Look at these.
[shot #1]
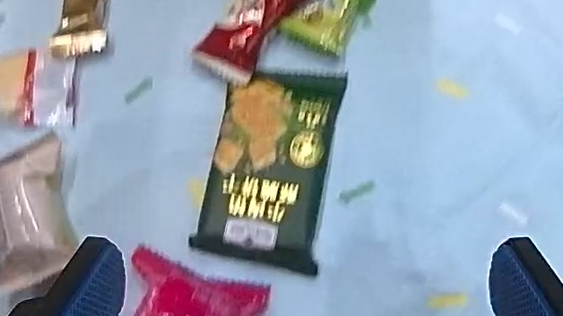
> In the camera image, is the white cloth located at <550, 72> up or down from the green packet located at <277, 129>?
up
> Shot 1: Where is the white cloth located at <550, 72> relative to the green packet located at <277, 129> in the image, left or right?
right
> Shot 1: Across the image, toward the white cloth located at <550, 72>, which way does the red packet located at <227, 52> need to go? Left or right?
right
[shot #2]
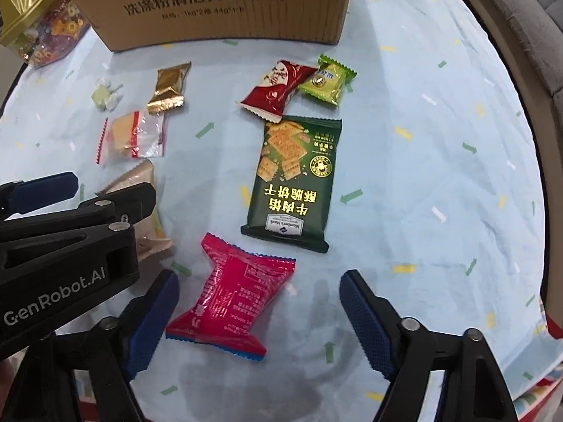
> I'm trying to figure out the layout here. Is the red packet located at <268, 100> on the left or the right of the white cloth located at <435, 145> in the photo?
left
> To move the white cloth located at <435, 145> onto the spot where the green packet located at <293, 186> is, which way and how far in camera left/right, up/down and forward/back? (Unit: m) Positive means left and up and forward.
(+0.114, -0.033, -0.006)
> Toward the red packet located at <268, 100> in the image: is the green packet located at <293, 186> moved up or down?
up
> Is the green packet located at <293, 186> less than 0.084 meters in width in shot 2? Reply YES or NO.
YES.
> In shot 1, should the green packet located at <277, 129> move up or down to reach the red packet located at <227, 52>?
up
